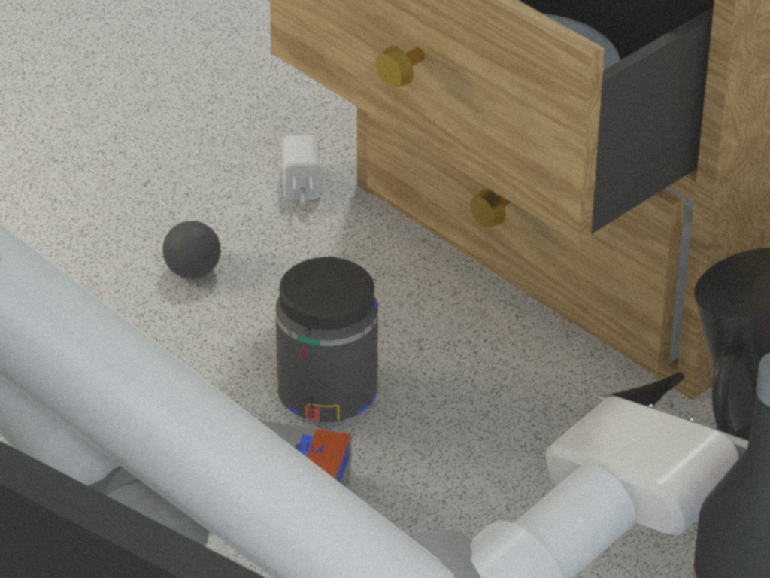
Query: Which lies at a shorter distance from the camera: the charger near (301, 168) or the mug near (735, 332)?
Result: The mug.
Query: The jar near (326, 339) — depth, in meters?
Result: About 1.82 m.
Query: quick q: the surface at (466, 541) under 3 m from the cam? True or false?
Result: True.
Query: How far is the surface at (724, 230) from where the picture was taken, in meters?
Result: About 1.81 m.
